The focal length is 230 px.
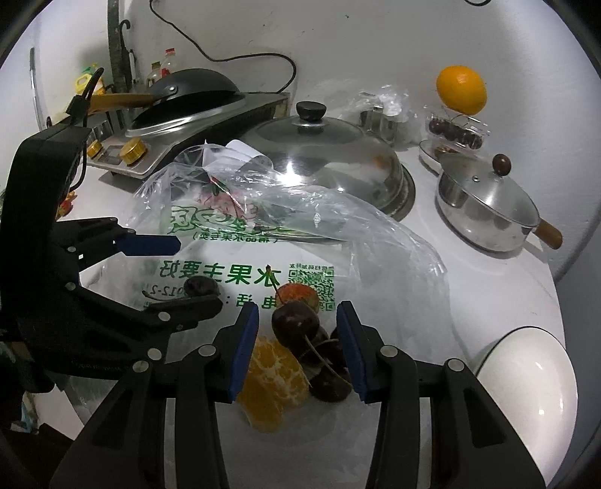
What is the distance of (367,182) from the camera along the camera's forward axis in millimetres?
261

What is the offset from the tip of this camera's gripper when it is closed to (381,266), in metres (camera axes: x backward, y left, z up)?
(-0.032, -0.060, 0.022)

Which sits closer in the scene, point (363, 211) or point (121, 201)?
point (363, 211)

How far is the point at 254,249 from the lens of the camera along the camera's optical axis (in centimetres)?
22.7

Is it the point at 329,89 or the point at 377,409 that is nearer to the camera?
the point at 377,409

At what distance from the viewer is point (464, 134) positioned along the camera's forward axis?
281 millimetres

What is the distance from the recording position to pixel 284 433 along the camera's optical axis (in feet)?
0.36

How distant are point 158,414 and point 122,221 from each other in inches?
7.69

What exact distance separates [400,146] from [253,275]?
42.9 centimetres

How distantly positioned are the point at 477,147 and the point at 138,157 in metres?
0.52

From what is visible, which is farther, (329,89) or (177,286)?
(329,89)

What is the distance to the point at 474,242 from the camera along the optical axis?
0.22 meters

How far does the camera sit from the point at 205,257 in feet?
0.72

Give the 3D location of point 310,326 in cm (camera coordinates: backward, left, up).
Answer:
(-12.9, -0.7, -4.6)

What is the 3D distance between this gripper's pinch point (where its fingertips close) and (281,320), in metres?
0.01

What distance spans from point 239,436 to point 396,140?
532 mm

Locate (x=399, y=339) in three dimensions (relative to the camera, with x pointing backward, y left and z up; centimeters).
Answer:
(-11.6, -5.9, -5.3)

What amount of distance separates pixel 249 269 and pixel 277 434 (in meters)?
0.14

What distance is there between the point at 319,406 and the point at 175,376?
0.335 feet

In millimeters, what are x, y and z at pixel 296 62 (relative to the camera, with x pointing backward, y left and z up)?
(-449, 1, 463)

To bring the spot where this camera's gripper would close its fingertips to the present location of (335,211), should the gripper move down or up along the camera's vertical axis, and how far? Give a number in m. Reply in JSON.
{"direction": "up", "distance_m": 0.063}

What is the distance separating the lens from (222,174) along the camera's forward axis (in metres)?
0.21

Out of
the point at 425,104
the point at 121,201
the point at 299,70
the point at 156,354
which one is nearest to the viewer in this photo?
the point at 156,354

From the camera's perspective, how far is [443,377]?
0.06 meters

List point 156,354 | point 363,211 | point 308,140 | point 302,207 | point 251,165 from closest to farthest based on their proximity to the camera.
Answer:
point 156,354, point 363,211, point 302,207, point 251,165, point 308,140

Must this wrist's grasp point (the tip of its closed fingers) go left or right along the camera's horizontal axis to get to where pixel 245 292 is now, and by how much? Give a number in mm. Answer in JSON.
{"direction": "left", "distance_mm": 45}

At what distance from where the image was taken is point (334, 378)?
0.403 feet
